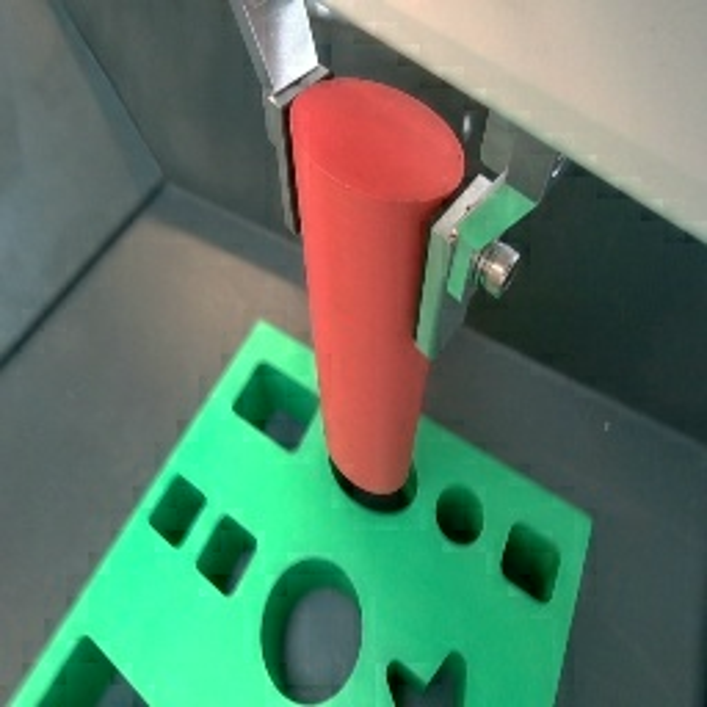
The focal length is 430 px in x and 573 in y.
<question>Given the peg located at (368,332) and the green block located at (139,595), return the one closer to the camera.</question>
<answer>The peg, by the look of it.</answer>
<question>the depth at the point at (64,451)?</question>
<answer>Close to 33.7 centimeters.</answer>
<question>Can you tell how far the point at (490,515) is from the camera?</question>
<answer>Roughly 23.9 centimeters.</answer>
